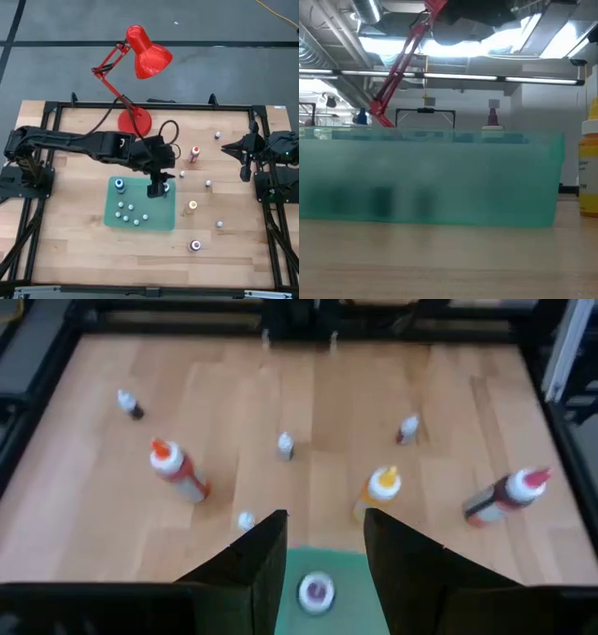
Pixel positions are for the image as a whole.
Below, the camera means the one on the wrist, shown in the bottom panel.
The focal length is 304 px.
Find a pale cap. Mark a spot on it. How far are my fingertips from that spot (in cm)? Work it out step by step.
Where the fingertips would meet: at (329, 523), depth: about 11.0 cm
Pale cap: at (316, 592), depth: about 30.5 cm
Forward = object depth - fingertip depth = 30.5 - 11.0 = 19.5 cm
Right of the fingertips: about 0.5 cm
Down from the fingertips: about 10.5 cm
Distance = sqrt(forward^2 + right^2 + down^2) = sqrt(19.5^2 + 0.5^2 + 10.5^2) = 22.2 cm
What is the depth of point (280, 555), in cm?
8.3
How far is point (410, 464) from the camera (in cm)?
40.1
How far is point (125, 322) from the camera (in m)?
0.51
